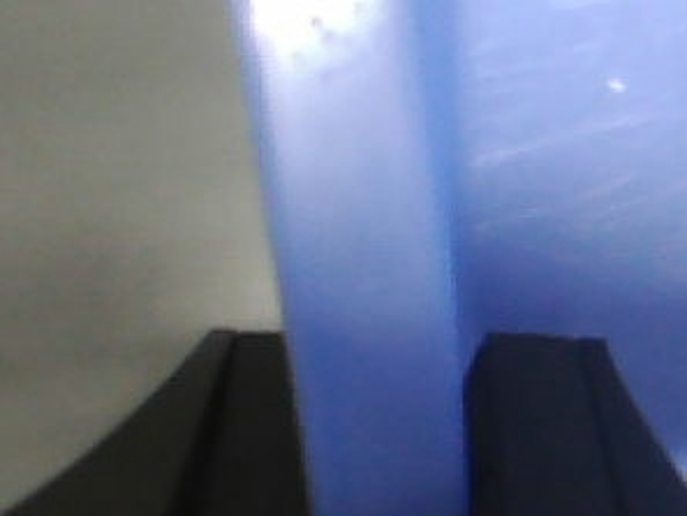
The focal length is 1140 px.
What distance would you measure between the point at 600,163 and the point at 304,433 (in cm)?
5.5

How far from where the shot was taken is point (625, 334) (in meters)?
0.137

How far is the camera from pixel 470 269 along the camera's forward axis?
0.444 feet

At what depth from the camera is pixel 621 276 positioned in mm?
135

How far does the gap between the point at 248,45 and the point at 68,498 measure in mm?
34

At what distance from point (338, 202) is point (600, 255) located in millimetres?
57

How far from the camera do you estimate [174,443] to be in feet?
0.298

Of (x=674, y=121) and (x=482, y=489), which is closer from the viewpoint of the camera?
(x=482, y=489)

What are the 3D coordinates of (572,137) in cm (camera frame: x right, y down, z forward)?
(2.6, -1.4, 12.9)

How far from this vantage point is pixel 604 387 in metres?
0.103

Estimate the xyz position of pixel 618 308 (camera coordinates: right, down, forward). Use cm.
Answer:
(3.2, 0.6, 13.6)

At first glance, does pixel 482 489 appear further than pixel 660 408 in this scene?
No

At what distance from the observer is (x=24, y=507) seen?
0.082 meters

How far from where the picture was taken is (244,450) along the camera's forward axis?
0.094 m

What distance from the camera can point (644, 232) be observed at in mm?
133

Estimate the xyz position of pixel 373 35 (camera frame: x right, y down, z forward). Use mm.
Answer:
(2, -16, 81)

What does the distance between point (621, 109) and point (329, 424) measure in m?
0.058

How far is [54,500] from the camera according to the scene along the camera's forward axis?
83 mm

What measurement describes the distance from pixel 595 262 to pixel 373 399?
53 mm

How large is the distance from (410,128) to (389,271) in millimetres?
11

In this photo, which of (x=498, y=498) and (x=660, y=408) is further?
(x=660, y=408)
